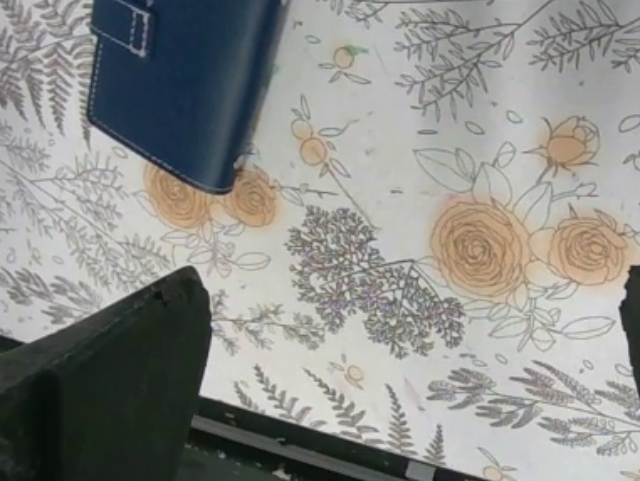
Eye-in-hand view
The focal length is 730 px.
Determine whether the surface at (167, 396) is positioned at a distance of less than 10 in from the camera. Yes
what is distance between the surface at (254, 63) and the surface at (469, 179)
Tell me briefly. I get 3.7 in.
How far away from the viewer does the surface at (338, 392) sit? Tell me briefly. Depth: 13.4 in.
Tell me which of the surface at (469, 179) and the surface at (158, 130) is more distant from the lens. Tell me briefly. I'd go with the surface at (158, 130).
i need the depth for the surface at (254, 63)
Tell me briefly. I'd estimate 11.0 in.
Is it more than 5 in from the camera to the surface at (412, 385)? Yes
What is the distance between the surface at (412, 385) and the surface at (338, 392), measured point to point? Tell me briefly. Roughly 1.6 in in a straight line.
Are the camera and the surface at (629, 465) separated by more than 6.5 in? Yes
